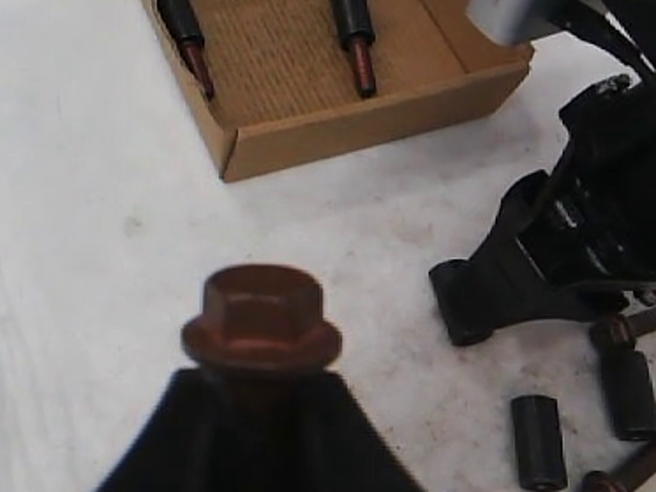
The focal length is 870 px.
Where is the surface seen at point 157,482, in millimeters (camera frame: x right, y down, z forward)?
(-17, 23, 87)

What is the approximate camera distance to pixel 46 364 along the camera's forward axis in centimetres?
33.1

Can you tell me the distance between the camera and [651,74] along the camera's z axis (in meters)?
0.280

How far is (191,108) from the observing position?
39.9cm

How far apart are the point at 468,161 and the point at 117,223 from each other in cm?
17.2

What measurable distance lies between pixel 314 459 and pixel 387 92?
1.170 ft

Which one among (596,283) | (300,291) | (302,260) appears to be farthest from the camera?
(302,260)

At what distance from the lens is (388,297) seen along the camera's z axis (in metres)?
0.381

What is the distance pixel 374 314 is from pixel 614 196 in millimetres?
118

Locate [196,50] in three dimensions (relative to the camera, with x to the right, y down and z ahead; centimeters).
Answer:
(-6.3, -9.4, 40.9)

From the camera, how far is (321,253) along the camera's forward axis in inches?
15.13

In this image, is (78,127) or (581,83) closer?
(78,127)

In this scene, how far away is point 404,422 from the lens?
1.168 ft

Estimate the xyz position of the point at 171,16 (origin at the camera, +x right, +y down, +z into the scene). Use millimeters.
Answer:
(-75, -111, 410)

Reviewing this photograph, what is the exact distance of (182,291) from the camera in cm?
35.9

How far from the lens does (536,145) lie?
0.444m

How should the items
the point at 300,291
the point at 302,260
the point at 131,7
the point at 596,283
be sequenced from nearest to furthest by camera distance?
the point at 300,291 < the point at 596,283 < the point at 302,260 < the point at 131,7

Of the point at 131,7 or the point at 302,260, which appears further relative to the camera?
the point at 131,7

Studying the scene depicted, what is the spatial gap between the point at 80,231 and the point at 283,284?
0.271 m

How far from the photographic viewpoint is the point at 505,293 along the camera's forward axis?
1.102 ft

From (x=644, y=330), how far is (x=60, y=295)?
9.76 inches

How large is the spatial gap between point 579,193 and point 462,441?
11.9 cm

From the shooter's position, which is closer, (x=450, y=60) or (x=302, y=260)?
(x=302, y=260)
